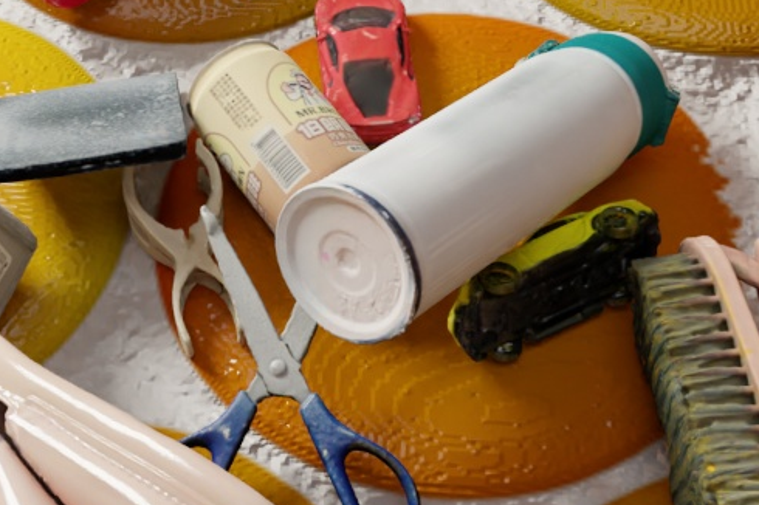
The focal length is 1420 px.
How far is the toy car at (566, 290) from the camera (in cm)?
62.0
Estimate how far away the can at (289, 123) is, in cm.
66.1
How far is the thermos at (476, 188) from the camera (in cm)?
61.0
